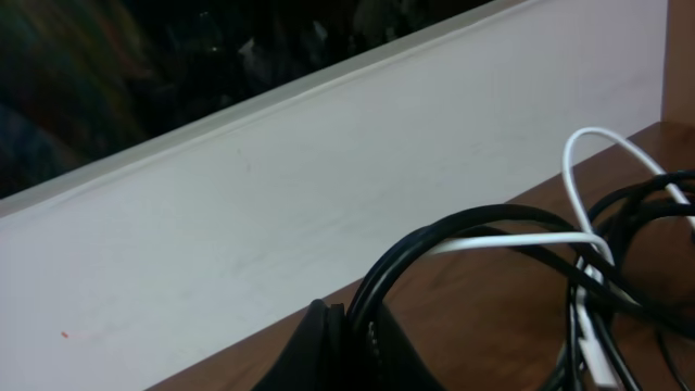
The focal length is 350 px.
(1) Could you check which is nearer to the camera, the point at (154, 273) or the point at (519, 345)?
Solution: The point at (519, 345).
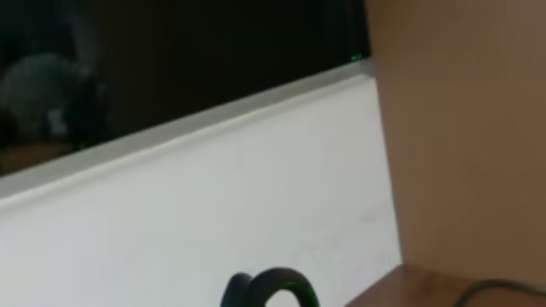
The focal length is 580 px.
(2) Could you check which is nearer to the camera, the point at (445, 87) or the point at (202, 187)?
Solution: The point at (202, 187).
